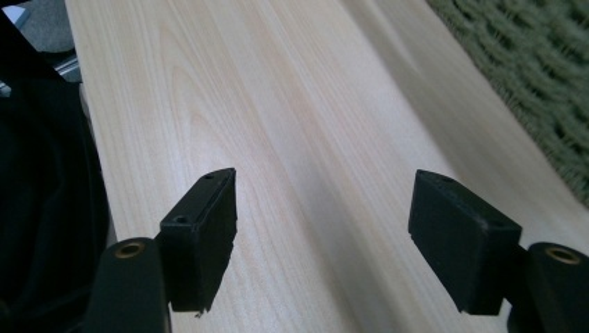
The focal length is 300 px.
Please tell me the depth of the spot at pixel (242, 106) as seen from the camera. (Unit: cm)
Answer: 18.8 cm
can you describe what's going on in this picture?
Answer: the camera is looking down at a pale surface with wood grain, with a pair of dark gripper fingers poking in from the bottom. something with a woven or knitted texture sits in the top right, and there's dark fabric along the left side.
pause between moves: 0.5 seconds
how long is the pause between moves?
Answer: the pause between moves is 0.5 seconds.
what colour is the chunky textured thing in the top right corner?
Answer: it's a dull green.
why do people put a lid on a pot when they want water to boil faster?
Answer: the lid traps heat and steam, so the water warms up quicker.
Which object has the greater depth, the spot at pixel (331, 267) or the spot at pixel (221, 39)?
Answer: The spot at pixel (221, 39)
